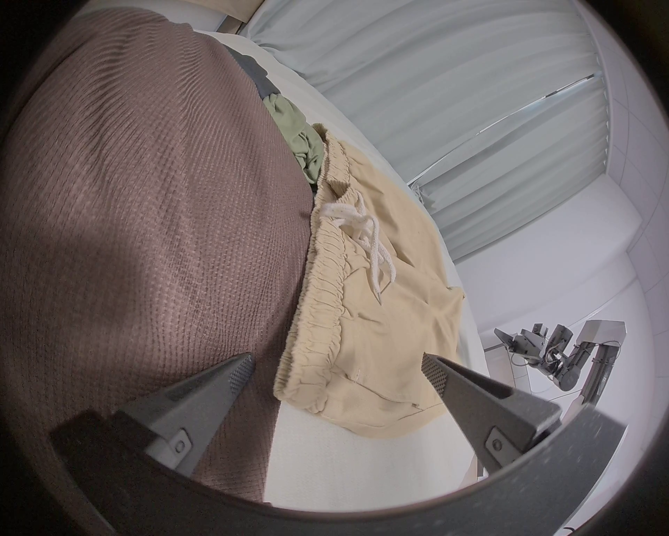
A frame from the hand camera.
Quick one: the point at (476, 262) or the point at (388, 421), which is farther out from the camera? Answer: the point at (476, 262)
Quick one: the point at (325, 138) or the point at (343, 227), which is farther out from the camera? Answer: the point at (325, 138)
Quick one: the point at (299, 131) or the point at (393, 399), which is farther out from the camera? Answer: the point at (299, 131)
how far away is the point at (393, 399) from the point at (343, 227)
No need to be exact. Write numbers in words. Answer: six inches
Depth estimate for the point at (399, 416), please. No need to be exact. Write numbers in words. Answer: five inches
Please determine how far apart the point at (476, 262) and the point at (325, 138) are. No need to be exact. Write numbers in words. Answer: ninety-two inches
